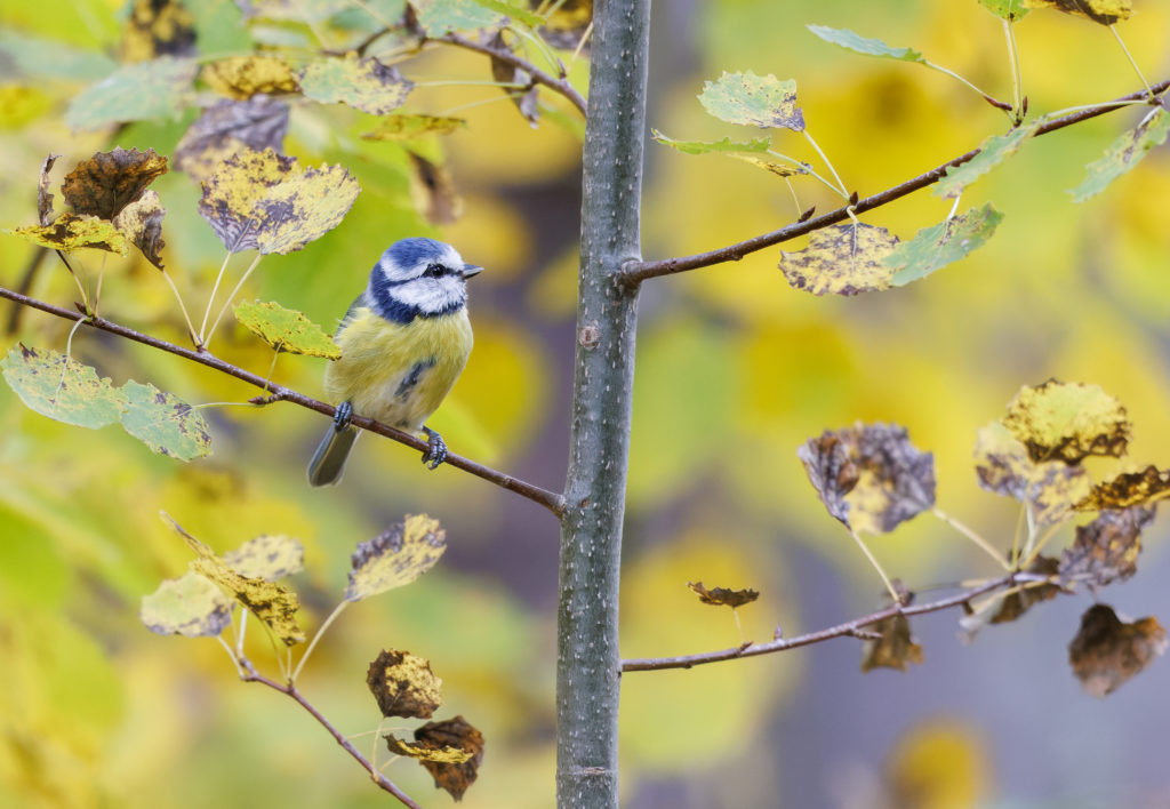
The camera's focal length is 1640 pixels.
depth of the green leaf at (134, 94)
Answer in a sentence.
Relative to the camera, the green leaf at (134, 94) sits at a depth of 55.1 cm.

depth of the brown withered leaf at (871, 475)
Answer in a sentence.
Relative to the camera, the brown withered leaf at (871, 475) sits at a depth of 52.2 cm.

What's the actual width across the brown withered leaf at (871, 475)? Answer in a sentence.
The real width of the brown withered leaf at (871, 475) is roughly 4.5 cm.

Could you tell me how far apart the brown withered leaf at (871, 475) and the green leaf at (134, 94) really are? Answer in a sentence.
The real-world distance between the brown withered leaf at (871, 475) and the green leaf at (134, 94) is approximately 27.5 cm.

